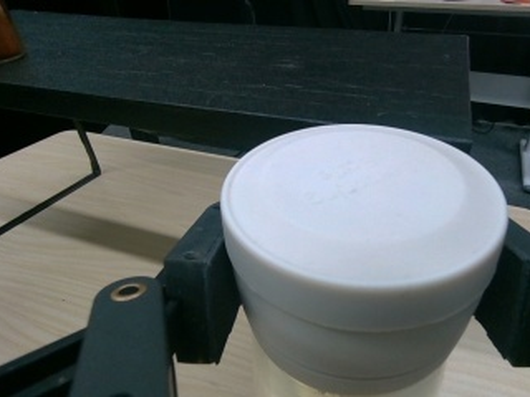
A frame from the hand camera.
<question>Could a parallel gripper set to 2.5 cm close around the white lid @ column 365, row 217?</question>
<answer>no</answer>
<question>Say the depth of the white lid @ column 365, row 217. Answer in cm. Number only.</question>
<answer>6.9</answer>
